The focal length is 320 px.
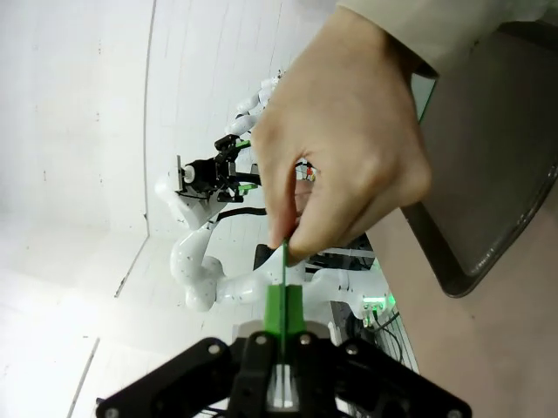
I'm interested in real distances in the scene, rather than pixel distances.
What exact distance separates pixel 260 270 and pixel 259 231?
255.1 cm

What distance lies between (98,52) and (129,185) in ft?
5.117

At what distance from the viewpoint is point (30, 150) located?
2.947 m

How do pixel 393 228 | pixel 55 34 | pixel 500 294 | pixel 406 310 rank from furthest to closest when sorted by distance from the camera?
pixel 55 34, pixel 393 228, pixel 406 310, pixel 500 294

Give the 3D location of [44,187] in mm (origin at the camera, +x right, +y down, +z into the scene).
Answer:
(-3053, -384, 3231)

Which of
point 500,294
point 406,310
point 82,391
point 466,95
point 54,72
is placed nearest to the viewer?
point 466,95

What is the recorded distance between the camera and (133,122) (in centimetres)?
292.4

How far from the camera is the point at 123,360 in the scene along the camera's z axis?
2264 mm

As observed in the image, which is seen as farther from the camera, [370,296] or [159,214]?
[159,214]

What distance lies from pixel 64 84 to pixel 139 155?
4.079ft

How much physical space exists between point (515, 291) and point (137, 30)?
10.755 feet

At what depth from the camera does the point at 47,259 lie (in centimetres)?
293.3

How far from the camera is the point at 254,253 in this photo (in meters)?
3.704

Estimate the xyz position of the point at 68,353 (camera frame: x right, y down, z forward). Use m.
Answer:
(-1.861, 1.204, 2.124)

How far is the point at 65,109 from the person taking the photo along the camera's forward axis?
2.746 m

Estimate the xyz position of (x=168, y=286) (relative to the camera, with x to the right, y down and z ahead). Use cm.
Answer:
(-117.5, 73.6, 313.3)

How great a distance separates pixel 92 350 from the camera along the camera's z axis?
2.245 meters

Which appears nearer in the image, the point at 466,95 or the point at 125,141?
the point at 466,95

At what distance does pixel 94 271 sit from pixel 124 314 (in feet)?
2.419

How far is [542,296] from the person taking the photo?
288 mm

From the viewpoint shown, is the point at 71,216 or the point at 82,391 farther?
the point at 71,216

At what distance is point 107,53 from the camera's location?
2.491 m

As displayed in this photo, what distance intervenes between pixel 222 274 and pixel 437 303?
792mm
